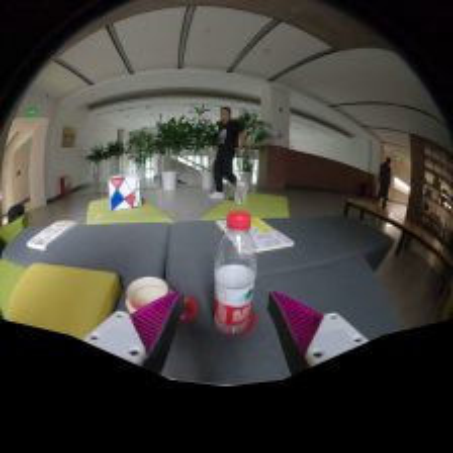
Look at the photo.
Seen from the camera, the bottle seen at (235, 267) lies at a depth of 23.5 cm.
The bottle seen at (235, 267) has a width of 5.8 cm.
